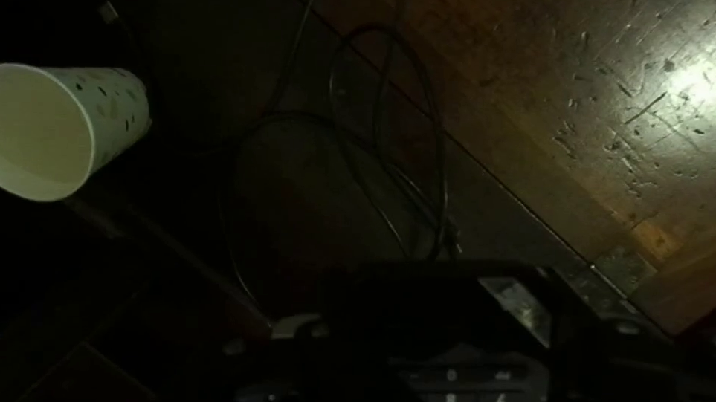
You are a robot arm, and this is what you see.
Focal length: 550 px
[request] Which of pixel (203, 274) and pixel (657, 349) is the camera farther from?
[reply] Pixel (203, 274)
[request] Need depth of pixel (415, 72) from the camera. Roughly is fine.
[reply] 0.41 m
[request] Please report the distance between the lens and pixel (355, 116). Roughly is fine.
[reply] 0.42 m
